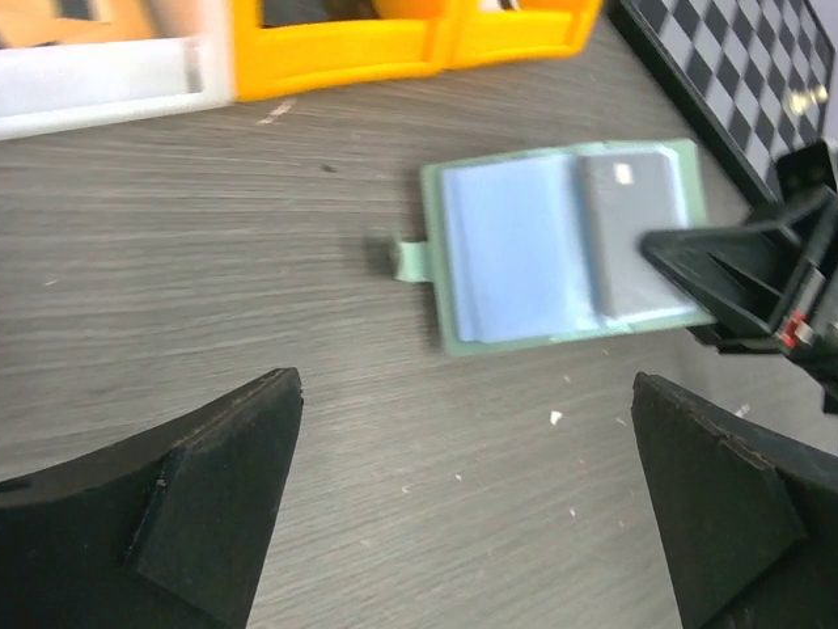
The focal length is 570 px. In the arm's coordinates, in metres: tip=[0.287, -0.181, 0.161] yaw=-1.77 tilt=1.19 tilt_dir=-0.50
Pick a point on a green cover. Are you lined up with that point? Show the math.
Green cover: at (419, 256)
Spot straight below the gripper: (278, 410)
Error right in the picture ≈ 0.064 m
Error up in the picture ≈ 0.084 m
Picture right, in the arm's axes = (cos(yaw), sin(yaw)) = (cos(-1.77), sin(-1.77)) = (-0.198, -0.980)
Picture up, in the arm's axes = (-sin(yaw), cos(yaw)) = (0.980, -0.198)
Move = error right × picture right + error up × picture up = 0.064 × (-0.198, -0.980) + 0.084 × (0.980, -0.198) = (0.070, -0.079) m
New position = tip + move = (0.287, -0.181) + (0.070, -0.079) = (0.357, -0.260) m
Length of the move = √(0.070² + (-0.079)²) = 0.106 m
Lined up (within 0.02 m)? 0.106 ≥ 0.02, so no
